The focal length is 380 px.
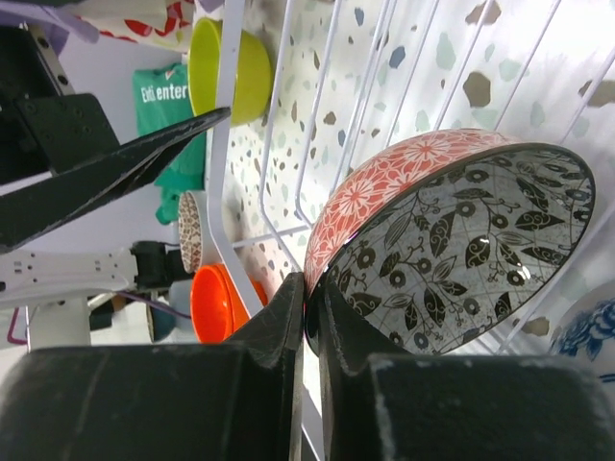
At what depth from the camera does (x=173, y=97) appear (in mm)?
625

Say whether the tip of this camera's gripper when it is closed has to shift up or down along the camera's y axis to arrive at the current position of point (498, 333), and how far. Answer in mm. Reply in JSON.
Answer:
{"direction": "down", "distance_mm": 37}

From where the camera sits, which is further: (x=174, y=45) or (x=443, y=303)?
(x=174, y=45)

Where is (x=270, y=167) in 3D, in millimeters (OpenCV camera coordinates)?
(-53, -81, 447)

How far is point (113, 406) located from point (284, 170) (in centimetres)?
39.4

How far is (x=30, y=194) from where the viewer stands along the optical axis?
15.9 centimetres

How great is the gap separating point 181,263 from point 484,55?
617 millimetres

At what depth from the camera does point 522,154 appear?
13.8 centimetres

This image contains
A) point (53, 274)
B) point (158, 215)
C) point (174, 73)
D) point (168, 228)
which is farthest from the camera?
point (168, 228)

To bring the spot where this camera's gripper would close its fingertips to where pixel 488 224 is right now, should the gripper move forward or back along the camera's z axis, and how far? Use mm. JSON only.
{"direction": "forward", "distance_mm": 26}

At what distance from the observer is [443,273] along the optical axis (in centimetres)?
18.8

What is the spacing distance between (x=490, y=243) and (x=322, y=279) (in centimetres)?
10.2

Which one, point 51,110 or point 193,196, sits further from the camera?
point 193,196

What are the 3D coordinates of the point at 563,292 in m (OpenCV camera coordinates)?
(0.118, 0.027, 0.178)

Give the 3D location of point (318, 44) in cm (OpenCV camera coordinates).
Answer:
(0.3, -16.9, 33.1)

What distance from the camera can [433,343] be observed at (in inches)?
7.37

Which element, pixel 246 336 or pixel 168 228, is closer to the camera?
pixel 246 336

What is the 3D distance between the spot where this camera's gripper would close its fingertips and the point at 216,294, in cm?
40.8

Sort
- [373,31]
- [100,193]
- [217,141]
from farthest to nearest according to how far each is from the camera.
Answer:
[373,31] → [217,141] → [100,193]

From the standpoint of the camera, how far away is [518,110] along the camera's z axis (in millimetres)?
187

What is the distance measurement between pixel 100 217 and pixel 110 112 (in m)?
0.257

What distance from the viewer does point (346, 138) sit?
30.9 cm

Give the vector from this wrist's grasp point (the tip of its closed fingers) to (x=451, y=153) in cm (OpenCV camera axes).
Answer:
(4.3, -4.3, -3.5)

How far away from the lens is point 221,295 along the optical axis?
1.725ft

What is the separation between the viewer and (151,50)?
0.747 m

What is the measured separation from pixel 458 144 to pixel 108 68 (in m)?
0.819
